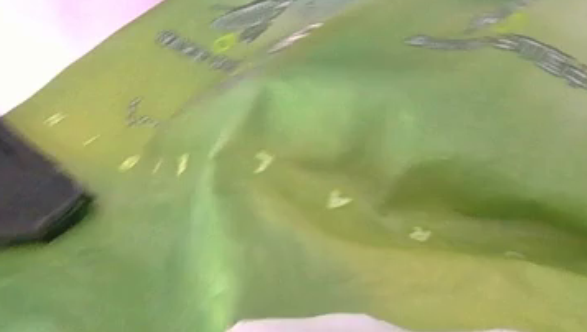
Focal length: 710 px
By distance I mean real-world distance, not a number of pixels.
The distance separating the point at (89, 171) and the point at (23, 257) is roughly 0.9 in.
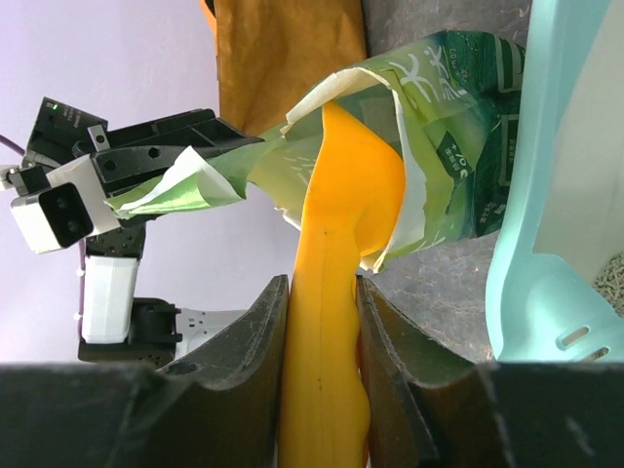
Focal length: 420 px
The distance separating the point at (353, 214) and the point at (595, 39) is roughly 5.9 in.
